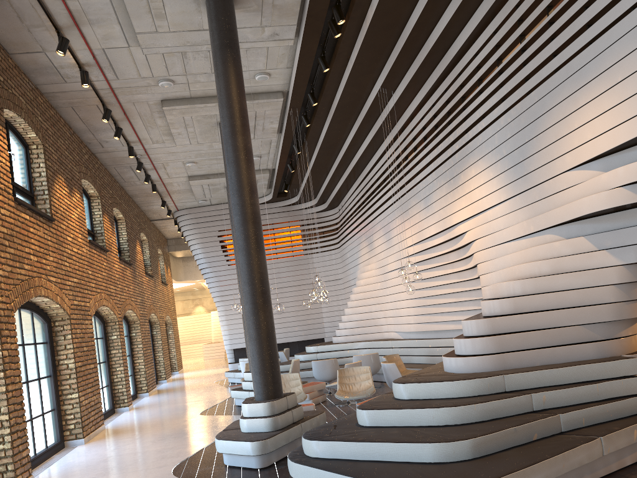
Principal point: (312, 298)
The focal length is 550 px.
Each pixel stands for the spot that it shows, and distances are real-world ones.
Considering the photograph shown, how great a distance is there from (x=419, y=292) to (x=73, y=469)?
7.25m

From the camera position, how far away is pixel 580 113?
5.51 meters

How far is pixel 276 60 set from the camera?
946cm

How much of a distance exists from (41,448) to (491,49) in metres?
8.75

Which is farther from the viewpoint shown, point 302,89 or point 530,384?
point 302,89

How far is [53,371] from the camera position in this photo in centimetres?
933

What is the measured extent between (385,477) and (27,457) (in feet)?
16.9

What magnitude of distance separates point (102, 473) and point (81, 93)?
6.60 m

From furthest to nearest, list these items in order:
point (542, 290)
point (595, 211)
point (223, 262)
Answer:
point (223, 262)
point (542, 290)
point (595, 211)

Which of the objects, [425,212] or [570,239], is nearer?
[570,239]

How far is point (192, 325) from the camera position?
37907 mm

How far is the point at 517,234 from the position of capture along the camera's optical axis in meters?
6.93

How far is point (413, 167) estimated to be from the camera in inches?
421

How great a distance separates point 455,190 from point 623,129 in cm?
384

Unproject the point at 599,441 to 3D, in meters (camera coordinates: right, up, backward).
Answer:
(2.42, -1.21, -4.62)

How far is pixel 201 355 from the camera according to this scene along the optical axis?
122 feet

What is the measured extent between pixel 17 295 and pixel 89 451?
114 inches

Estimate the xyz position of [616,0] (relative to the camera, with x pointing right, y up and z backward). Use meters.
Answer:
(2.73, 2.67, -4.93)

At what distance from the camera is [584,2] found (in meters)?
5.26

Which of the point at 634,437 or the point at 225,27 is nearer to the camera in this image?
the point at 634,437

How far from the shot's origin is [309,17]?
7.88 metres

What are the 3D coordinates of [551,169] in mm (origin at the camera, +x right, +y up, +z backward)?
(2667, 1434, -6111)

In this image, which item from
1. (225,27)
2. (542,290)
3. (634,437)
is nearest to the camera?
(634,437)
